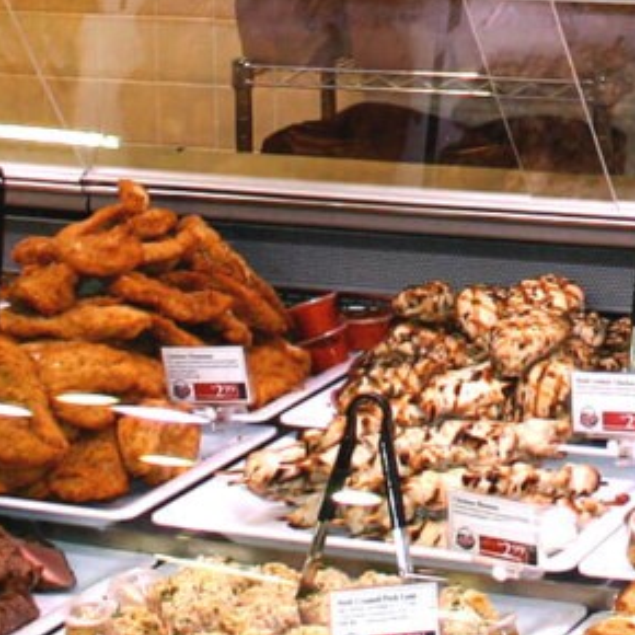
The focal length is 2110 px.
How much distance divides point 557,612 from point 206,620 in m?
0.37

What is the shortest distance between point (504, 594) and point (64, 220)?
989mm

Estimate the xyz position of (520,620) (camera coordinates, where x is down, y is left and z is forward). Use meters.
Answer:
(0.32, -0.21, 2.24)

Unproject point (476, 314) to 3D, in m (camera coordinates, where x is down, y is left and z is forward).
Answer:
(0.00, -0.21, 2.75)

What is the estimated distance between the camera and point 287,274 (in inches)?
115

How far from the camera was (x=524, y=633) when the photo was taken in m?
2.22

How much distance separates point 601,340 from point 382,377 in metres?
0.28

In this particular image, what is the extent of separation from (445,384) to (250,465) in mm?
283

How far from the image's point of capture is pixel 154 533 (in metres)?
2.44

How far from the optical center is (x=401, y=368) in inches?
106

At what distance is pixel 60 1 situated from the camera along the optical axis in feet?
8.92

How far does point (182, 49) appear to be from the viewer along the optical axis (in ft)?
9.02

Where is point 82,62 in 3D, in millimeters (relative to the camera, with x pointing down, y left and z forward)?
(-342, 316, 2826)

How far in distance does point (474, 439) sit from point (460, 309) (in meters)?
0.28

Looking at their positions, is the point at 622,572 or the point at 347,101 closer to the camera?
the point at 622,572

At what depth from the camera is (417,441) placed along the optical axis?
8.26 feet

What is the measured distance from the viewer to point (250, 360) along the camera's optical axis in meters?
2.75

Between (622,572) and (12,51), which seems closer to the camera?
(622,572)

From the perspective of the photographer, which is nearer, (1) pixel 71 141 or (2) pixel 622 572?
(2) pixel 622 572

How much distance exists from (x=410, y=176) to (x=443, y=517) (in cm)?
66

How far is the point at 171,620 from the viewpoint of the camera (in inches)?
88.8
